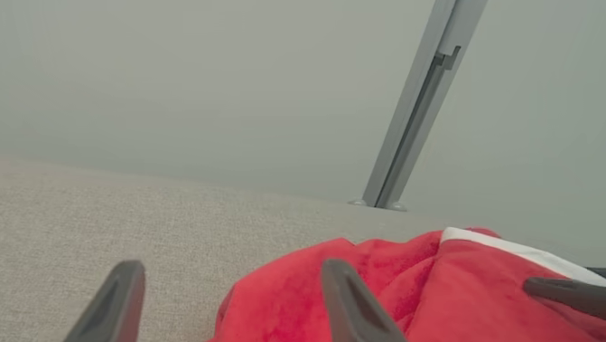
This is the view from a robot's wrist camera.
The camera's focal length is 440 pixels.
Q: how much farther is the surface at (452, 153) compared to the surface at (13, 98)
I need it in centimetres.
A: It's 19.0 cm farther away.
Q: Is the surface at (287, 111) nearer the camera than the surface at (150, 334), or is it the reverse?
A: I'd say the surface at (150, 334).
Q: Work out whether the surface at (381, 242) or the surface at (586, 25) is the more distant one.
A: the surface at (586, 25)
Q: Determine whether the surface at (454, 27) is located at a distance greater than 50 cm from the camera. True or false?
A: true
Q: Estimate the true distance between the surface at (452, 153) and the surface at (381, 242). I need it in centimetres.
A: Somewhere around 50.3 cm.
